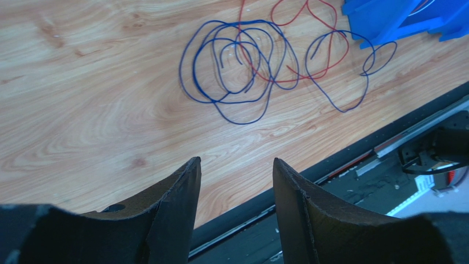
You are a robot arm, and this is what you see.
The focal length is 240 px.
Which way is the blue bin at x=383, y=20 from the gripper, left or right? Right.
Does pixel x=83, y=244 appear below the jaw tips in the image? Yes.
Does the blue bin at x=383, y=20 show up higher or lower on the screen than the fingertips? Higher.
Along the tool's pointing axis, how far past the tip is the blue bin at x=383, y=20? 24.9 centimeters forward.
